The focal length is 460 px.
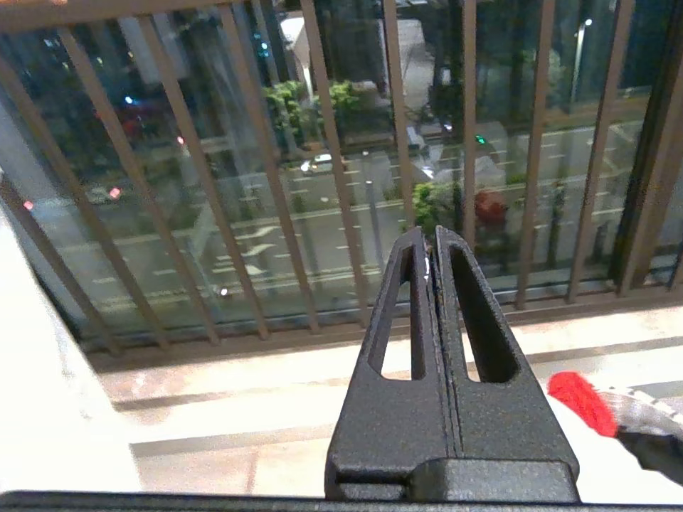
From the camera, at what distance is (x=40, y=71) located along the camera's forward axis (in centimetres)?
92.4

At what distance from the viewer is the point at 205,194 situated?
1055 millimetres

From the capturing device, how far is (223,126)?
37.85 inches

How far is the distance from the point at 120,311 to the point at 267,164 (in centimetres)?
60.5

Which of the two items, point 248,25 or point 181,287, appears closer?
point 248,25

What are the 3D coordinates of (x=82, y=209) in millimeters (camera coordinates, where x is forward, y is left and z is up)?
(1095, 574, 104)

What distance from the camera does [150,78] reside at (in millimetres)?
914

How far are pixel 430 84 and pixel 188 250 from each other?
67.5 cm

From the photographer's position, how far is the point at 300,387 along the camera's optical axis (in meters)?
1.25

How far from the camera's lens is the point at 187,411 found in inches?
52.57

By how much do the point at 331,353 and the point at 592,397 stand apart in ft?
2.16

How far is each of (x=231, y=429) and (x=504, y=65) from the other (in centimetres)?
111.8

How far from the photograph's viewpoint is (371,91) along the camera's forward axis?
0.90 meters

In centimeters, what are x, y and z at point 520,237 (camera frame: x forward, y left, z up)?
(107.0, -42.4, 4.5)

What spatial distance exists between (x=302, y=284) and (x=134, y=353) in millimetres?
550

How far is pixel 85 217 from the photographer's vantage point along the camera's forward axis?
1.11 metres

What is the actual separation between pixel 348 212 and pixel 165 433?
2.623 feet

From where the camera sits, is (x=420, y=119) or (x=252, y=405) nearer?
(x=420, y=119)

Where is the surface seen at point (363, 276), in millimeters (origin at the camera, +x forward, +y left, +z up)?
(1160, -56, -52)

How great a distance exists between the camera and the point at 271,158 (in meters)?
0.99

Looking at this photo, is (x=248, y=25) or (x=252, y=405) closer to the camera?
(x=248, y=25)
